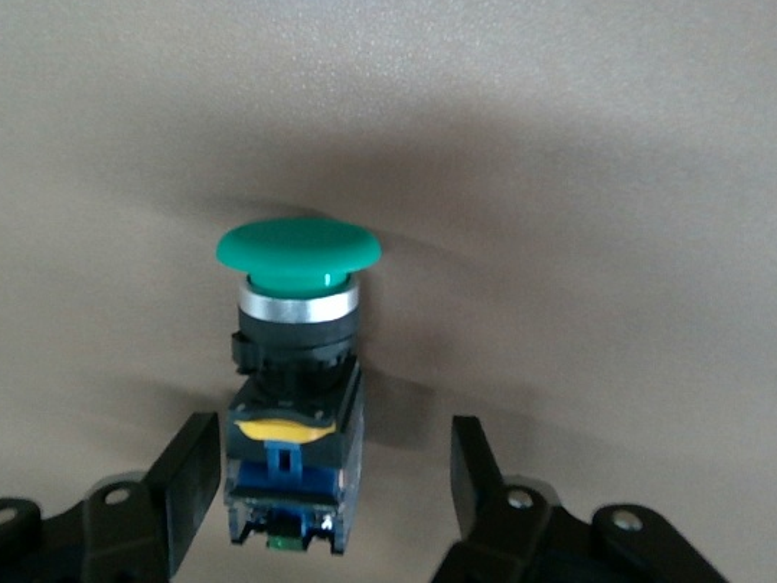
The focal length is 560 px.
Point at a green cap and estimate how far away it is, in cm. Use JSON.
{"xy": [293, 257], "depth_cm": 11.9}
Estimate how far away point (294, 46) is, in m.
0.141
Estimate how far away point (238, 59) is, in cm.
14.3
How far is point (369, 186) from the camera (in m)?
0.147
